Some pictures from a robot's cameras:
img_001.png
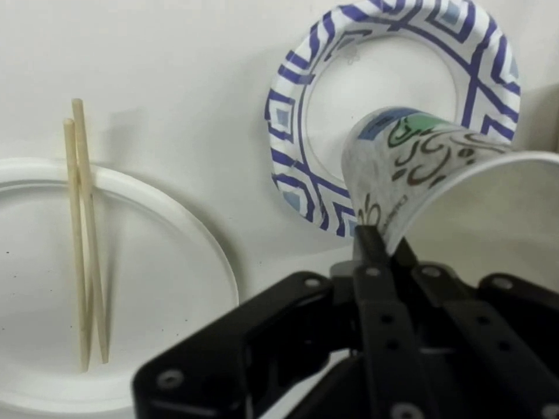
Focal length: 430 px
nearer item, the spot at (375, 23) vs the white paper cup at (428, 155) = white paper cup at (428, 155)
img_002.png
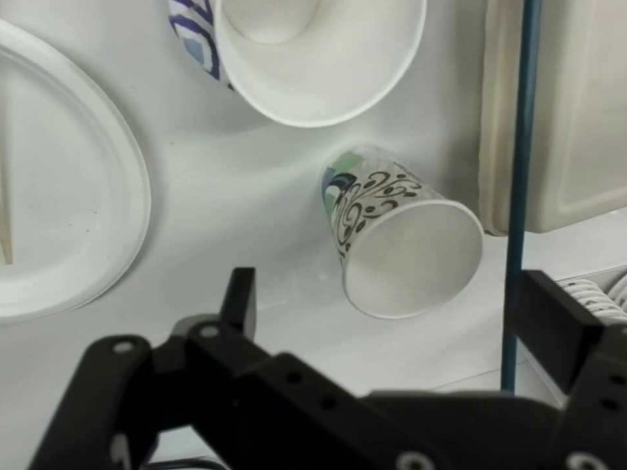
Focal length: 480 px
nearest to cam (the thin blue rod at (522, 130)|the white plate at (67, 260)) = thin blue rod
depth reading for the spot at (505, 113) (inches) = 12.5
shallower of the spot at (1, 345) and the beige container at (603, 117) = beige container at (603, 117)
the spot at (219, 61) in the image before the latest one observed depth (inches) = 9.7
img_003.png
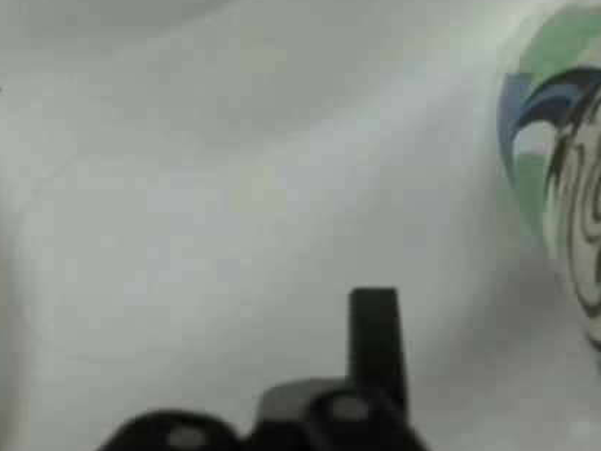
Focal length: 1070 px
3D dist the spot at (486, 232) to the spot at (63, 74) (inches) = 4.3
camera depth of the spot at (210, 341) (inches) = 10.6
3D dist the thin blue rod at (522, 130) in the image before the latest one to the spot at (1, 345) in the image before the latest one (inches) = 16.4
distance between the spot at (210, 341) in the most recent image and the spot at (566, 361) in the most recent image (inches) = 3.8
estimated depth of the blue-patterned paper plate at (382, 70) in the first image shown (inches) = 10.1
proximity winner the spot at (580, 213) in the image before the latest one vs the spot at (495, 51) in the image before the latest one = spot at (495, 51) in the image before the latest one
